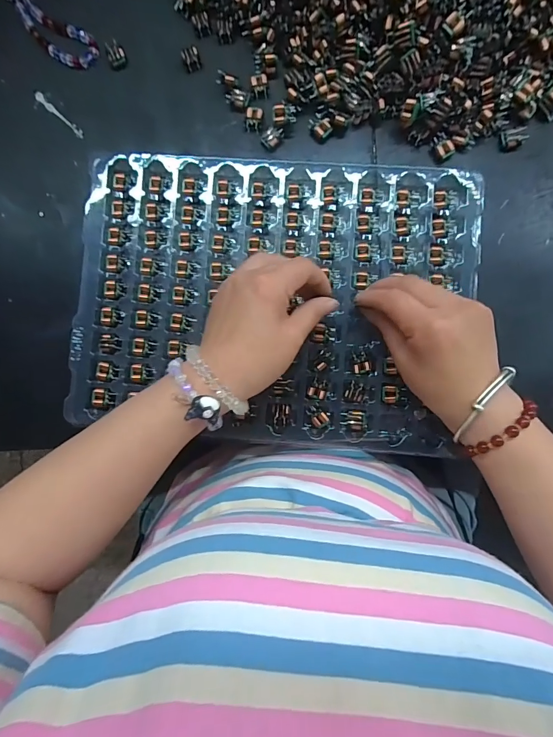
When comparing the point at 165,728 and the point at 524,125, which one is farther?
the point at 524,125

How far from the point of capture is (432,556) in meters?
0.168

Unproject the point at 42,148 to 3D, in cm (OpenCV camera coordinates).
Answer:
(-21.3, -20.1, 34.1)

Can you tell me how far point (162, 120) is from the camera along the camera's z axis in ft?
1.106

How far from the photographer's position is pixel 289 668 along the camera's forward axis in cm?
13.1

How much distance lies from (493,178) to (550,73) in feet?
0.309

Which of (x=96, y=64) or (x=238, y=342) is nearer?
(x=238, y=342)

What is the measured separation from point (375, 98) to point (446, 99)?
0.057 m

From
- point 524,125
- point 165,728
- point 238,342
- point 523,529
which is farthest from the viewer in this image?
point 524,125

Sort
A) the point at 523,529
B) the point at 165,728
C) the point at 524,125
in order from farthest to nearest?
the point at 524,125 → the point at 523,529 → the point at 165,728

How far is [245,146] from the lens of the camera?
1.088 ft

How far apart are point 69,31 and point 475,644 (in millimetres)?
521

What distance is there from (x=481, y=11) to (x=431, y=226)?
16.3 centimetres

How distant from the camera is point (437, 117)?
0.304m

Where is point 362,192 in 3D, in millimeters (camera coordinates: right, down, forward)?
(73, -150, 320)

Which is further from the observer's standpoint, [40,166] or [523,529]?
[40,166]

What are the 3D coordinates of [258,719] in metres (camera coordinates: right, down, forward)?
(-0.006, 0.112, 0.120)

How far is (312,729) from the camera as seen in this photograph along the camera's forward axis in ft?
0.399

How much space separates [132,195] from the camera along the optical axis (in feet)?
1.074

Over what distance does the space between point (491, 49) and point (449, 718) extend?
0.425m

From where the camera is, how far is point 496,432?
0.253 metres

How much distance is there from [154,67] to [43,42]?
0.346ft

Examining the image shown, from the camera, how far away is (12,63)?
1.126 feet
